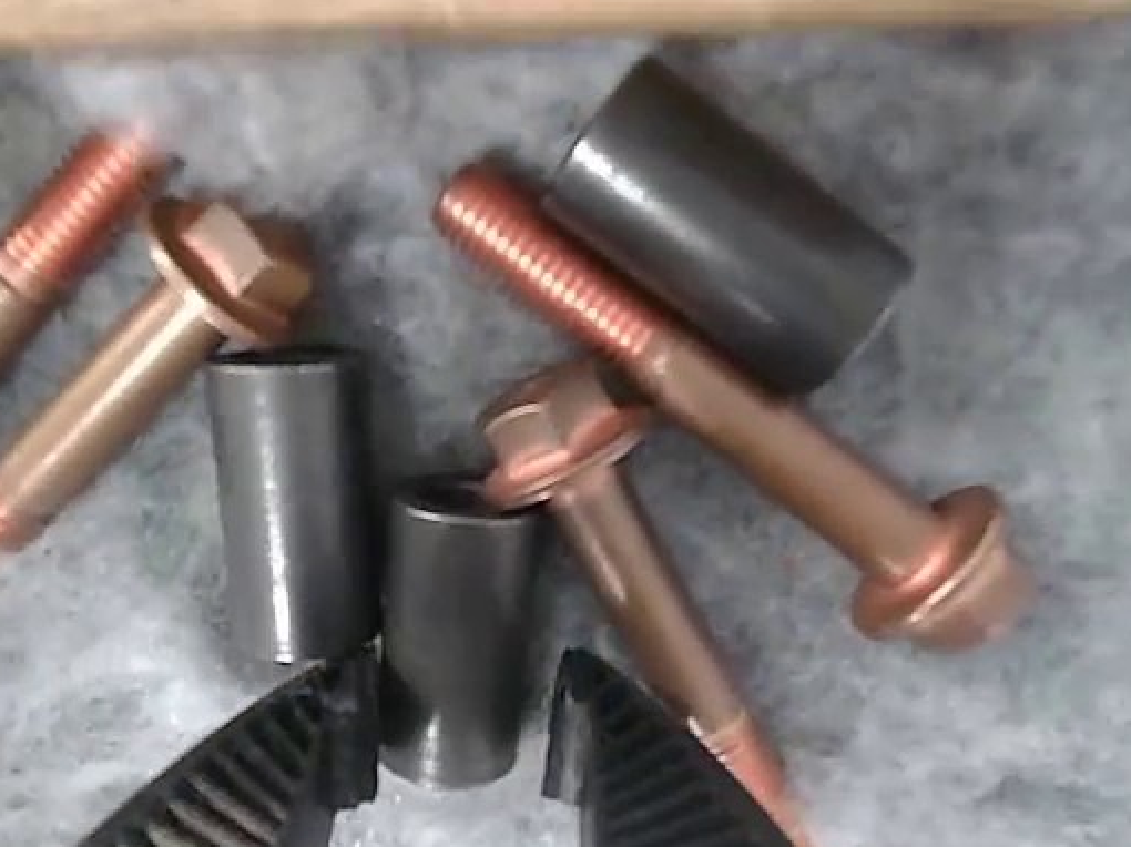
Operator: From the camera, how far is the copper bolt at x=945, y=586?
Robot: 10.4cm.
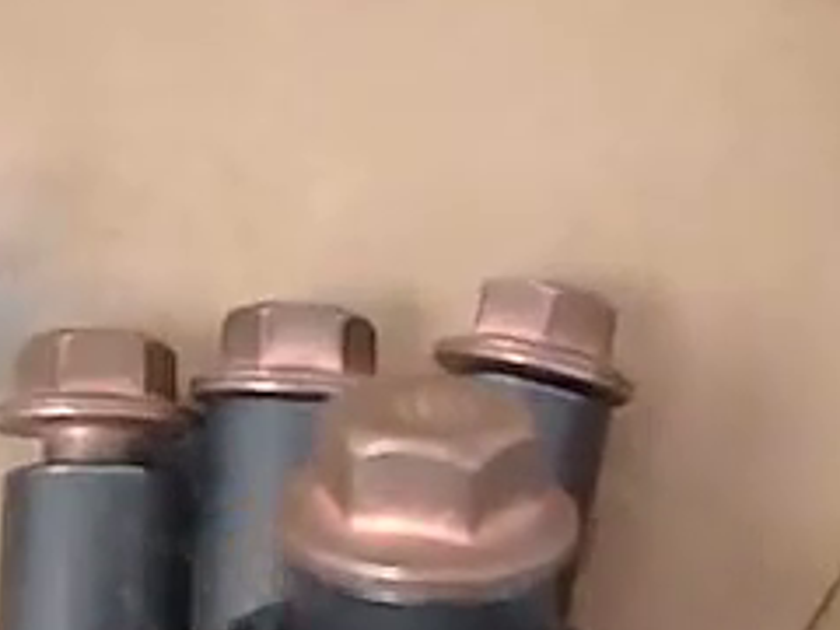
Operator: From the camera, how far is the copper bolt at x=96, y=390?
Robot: 16.2cm.
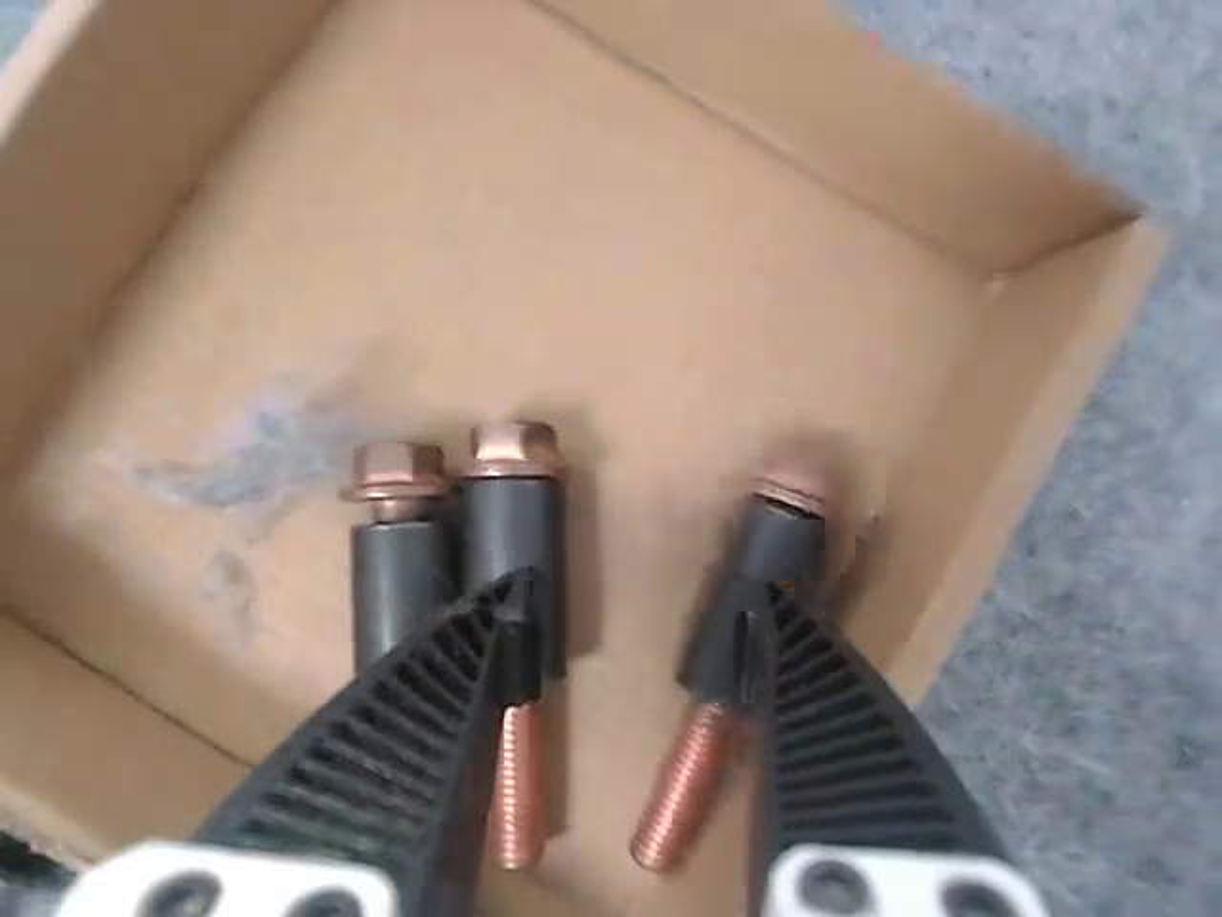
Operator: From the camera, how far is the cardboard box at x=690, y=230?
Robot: 16.5cm.
